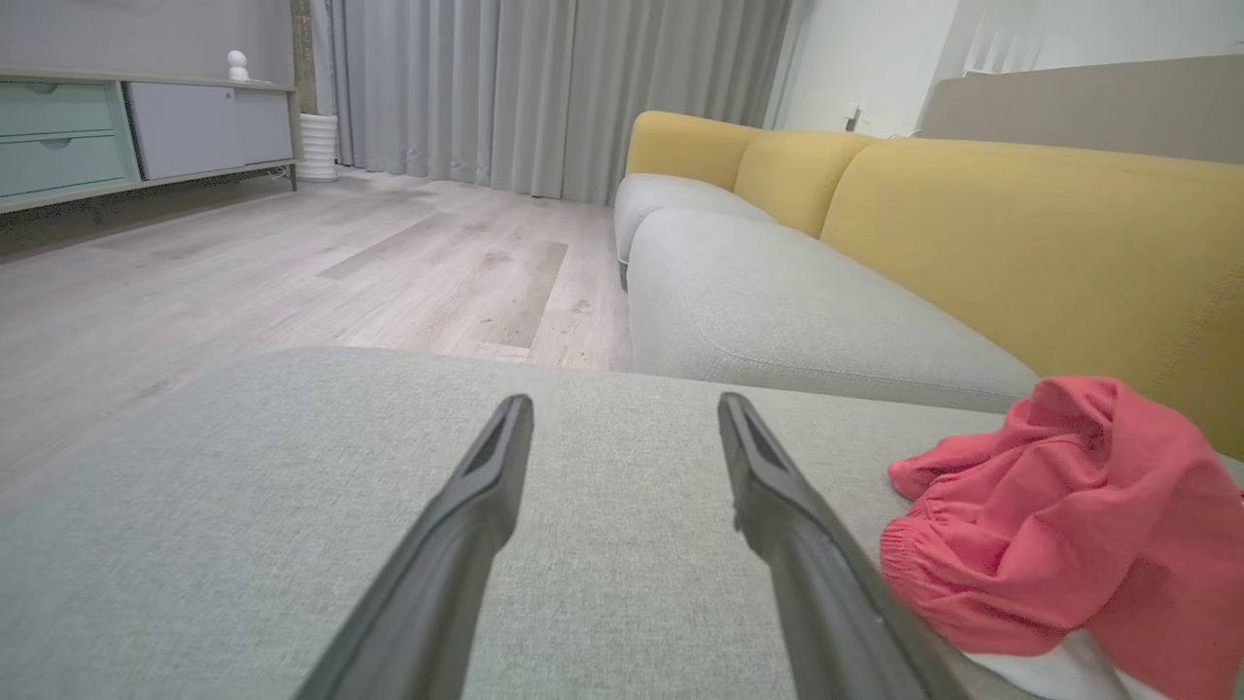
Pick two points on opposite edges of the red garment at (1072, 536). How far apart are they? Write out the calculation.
Real size ≈ 12.2 cm
Edges: (1047, 652), (1107, 378)
Apparent size = √((1107 - 1047)² + (652 - 378)²) = 280 px
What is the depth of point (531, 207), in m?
2.996
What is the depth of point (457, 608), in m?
0.066
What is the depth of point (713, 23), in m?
3.103
